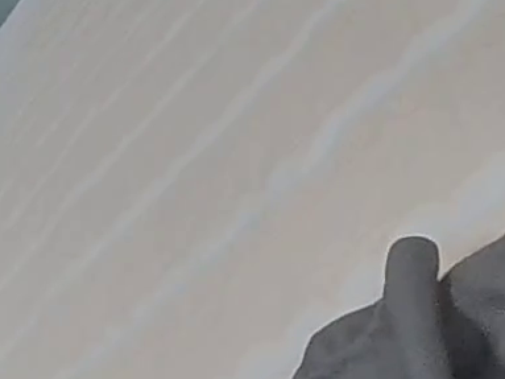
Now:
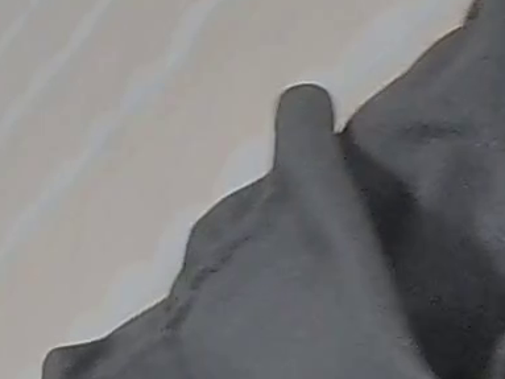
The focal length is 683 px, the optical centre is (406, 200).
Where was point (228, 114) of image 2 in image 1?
[355, 227]
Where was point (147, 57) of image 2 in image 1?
[291, 152]
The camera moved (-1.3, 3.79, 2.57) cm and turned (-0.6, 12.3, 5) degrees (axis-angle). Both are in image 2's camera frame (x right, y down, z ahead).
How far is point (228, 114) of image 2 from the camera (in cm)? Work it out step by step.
Same point in image 1: (355, 227)
Lens distortion: small
Without the rotation = (355, 227) rotated by (0.6, -12.3, -5) degrees = (205, 232)
Parallax in y = 232 - 114 = 118 px
Pixels from centre = 232 - 200 = 32 px
Depth = (focal length · move down - pixels from centre · move ahead) / parallax = (683 · 3.79 - 32 · 2.57) / 118 = (2588.57 - 82.24) / 118 = 2506.33 / 118 = 21.2 cm
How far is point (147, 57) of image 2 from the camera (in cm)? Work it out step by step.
Same point in image 1: (291, 152)
Lens distortion: too large to triangulate
Depth ≈ 25.0 cm
